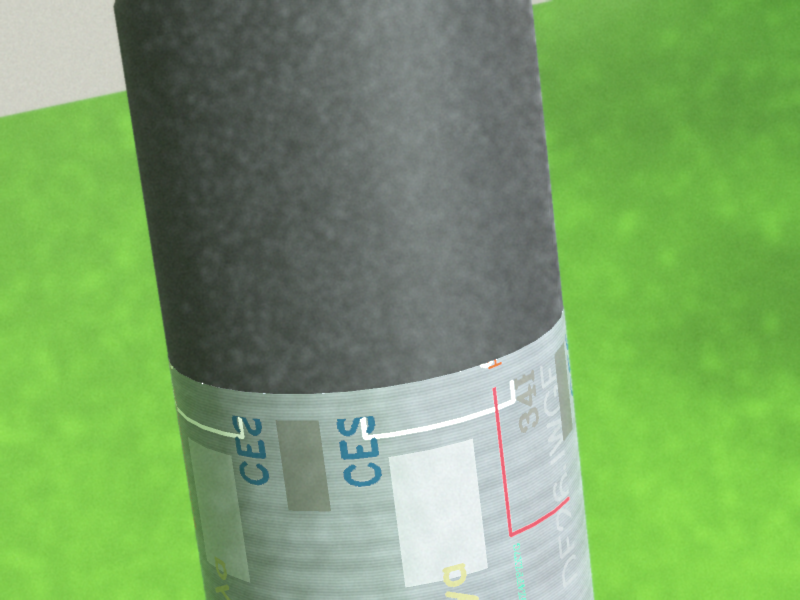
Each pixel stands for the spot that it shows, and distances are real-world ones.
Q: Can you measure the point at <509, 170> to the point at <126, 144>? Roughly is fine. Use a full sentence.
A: The point at <126, 144> lies at a distance from the point at <509, 170> of about 4.05 meters.
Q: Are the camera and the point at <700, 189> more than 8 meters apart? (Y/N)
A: N.
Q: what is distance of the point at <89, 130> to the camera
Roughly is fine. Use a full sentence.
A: The picture puts the point at <89, 130> at a depth of 4.64 meters.
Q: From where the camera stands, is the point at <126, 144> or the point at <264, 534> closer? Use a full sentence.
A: The nearer to the camera, of the point at <126, 144> and the point at <264, 534>, is the point at <264, 534>.
